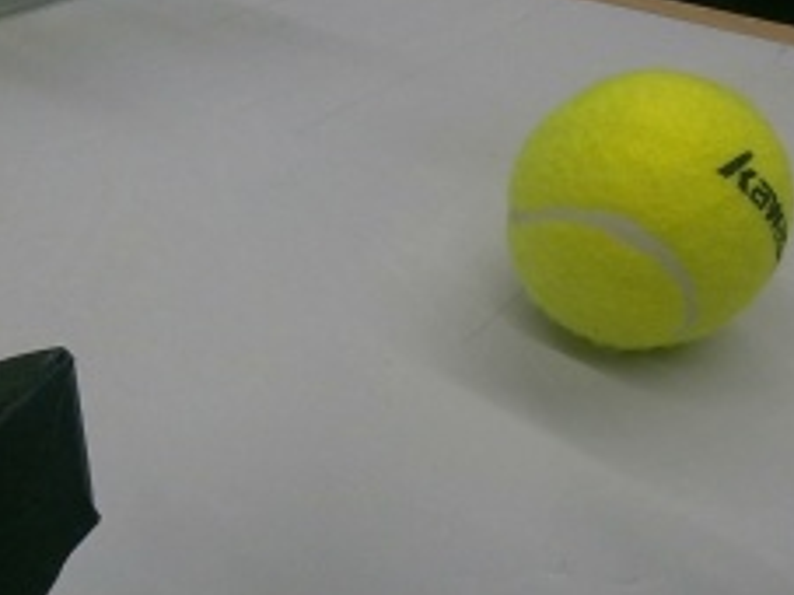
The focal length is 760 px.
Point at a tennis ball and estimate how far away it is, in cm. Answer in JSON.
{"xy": [648, 187], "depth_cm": 15.5}
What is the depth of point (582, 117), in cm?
16.7
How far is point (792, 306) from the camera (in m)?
0.213
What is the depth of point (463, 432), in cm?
17.7
